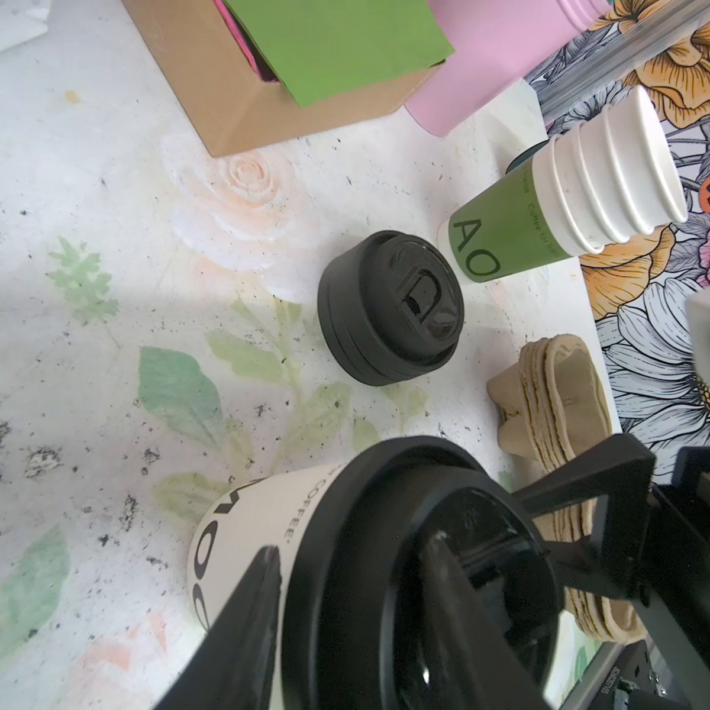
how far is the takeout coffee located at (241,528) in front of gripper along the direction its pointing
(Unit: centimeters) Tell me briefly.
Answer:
3.6 cm in the pointing direction.
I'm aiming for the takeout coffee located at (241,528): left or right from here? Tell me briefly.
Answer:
Should be left.
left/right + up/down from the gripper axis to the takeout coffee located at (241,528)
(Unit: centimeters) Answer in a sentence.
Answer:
It's 3.7 cm left and 2.8 cm down in the gripper's frame.
